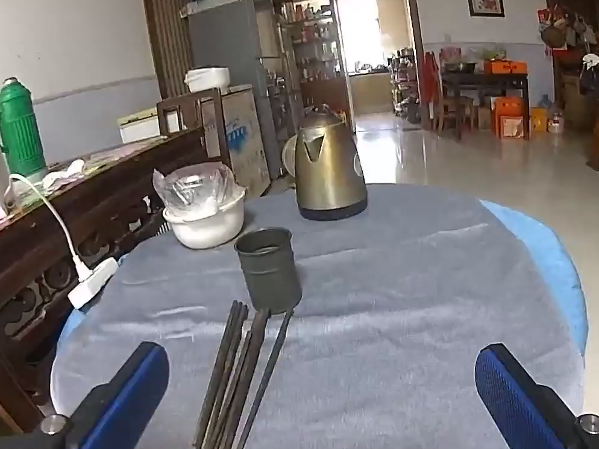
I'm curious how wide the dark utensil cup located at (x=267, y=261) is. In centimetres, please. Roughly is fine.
7 centimetres
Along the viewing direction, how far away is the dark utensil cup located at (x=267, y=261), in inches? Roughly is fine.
19 inches
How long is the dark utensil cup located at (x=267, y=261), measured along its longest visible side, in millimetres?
125 millimetres
